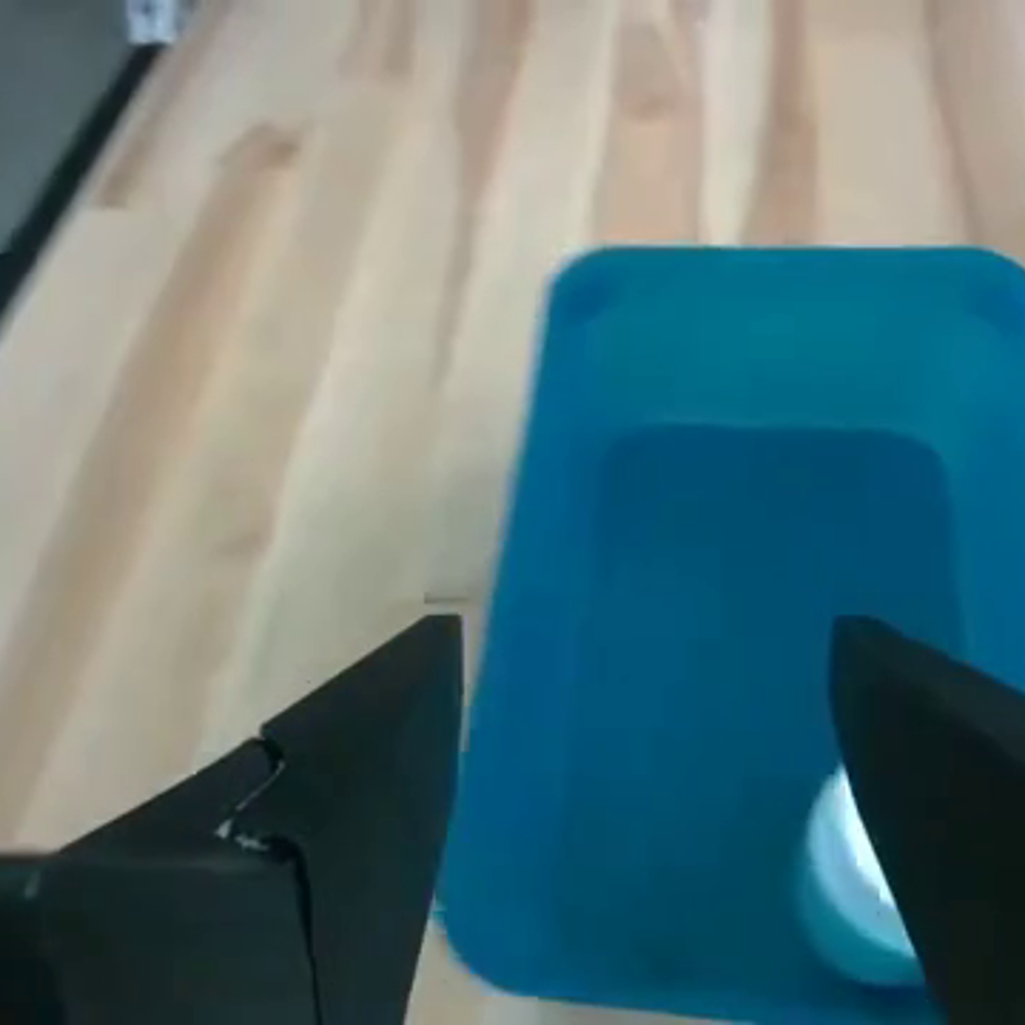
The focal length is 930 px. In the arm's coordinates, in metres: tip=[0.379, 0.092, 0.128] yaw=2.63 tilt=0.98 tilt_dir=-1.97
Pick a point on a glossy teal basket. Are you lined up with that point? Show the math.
Glossy teal basket: at (795, 456)
Going straight down, the gripper lands at: (713, 914)
Error right in the picture ≈ 0.035 m
Error up in the picture ≈ 0.132 m
Picture right, in the arm's axes = (cos(yaw), sin(yaw)) = (cos(2.63), sin(2.63)) = (-0.872, 0.490)
Picture up, in the arm's axes = (-sin(yaw), cos(yaw)) = (-0.490, -0.872)
Move = error right × picture right + error up × picture up = 0.035 × (-0.872, 0.490) + 0.132 × (-0.490, -0.872) = (-0.095, -0.098) m
Target = tip + move = (0.379, 0.092) + (-0.095, -0.098) = (0.284, -0.006) m
Distance to move = √((-0.095)² + (-0.098)²) = 0.136 m
Lined up (within 0.02 m)? 0.136 ≥ 0.02, so no
